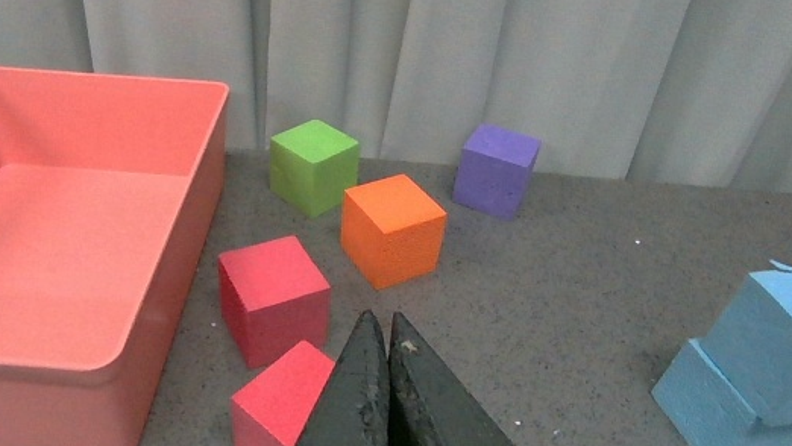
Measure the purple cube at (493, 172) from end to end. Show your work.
Actual size ≈ 8.0 cm
Edges: (481, 209), (507, 130)
Size in the image = √((507 − 481)² + (209 − 130)²) = 83 px
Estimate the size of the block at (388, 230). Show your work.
Actual size ≈ 9.3 cm
Edges: (342, 246), (445, 212)
Size in the image = √((445 − 342)² + (246 − 212)²) = 108 px
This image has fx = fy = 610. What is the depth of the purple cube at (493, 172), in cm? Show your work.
Distance = focal length × actual size ÷ size in the image = 610 × 8.0 ÷ 83 = 58.8 cm
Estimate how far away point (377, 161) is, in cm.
64.9
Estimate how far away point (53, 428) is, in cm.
32.8
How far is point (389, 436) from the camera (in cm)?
8.4
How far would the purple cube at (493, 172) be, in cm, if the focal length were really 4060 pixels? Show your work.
Distance = focal length × actual size ÷ size in the image = 4060 × 8.0 ÷ 83 = 391.3 cm
